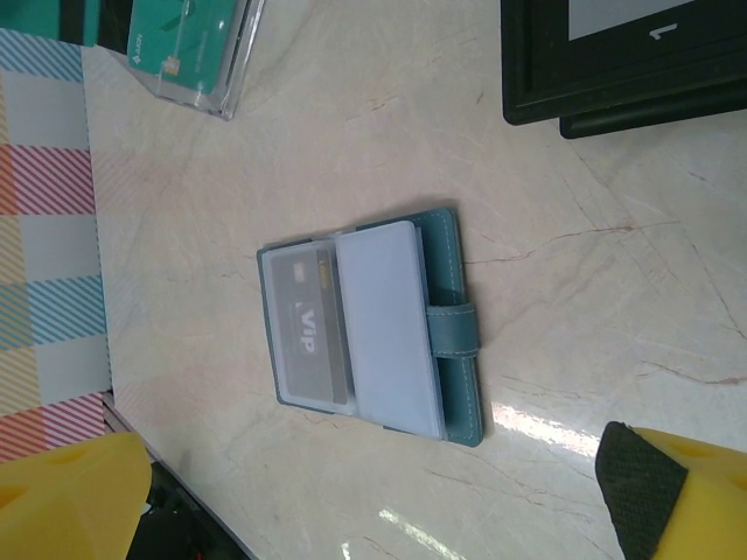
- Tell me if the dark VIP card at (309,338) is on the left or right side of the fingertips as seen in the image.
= left
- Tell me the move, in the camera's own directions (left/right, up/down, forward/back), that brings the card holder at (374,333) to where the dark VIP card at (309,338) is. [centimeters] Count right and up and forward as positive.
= [-3.6, -0.8, 4.2]
